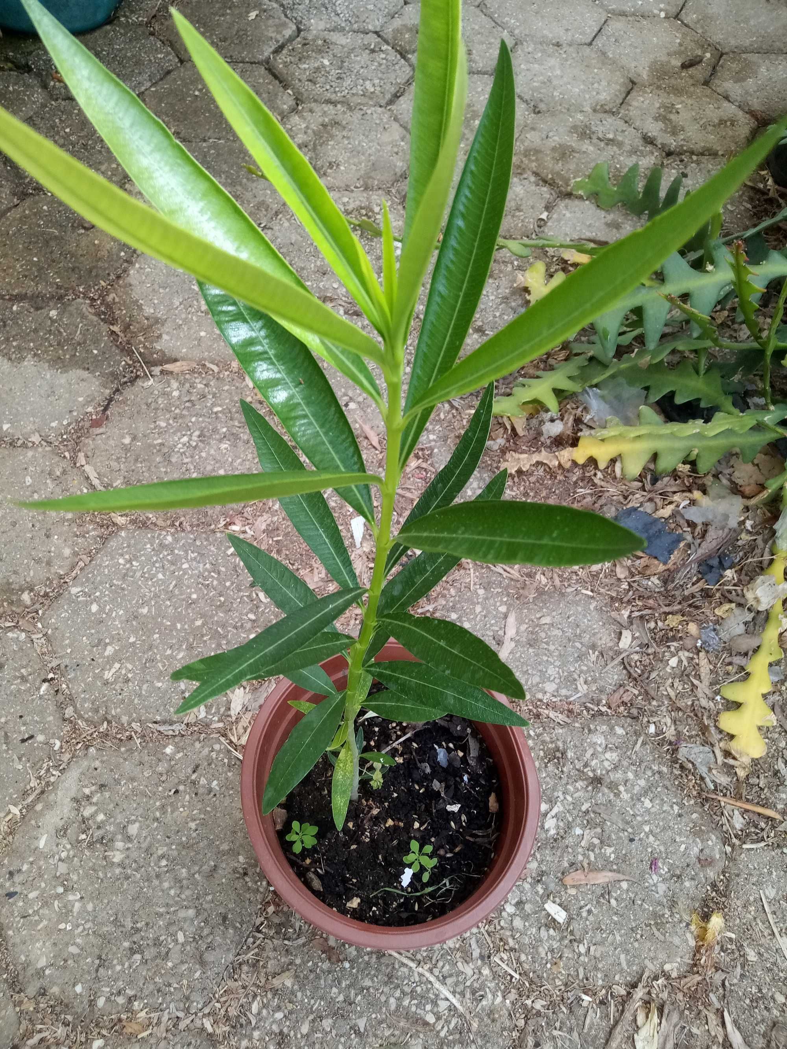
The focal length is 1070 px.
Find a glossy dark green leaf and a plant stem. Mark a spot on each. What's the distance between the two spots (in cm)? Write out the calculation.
Glossy dark green leaf: at (464, 246), depth ≈ 42.1 cm
Plant stem: at (379, 552), depth ≈ 46.5 cm
Difference across the image ≈ 12.7 cm
Depth difference = 46.5 − 42.1 = 4.4 cm
Straight-line distance = √(difference across the image² + depth difference²) = √(12.7² + 4.4²) = 13.4 cm
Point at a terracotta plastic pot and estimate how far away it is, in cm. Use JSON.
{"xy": [360, 930], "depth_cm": 57.3}
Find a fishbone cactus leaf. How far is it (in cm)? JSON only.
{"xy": [630, 190], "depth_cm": 93.2}
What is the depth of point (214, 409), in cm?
87.8
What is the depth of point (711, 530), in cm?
83.8
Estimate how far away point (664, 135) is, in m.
1.077
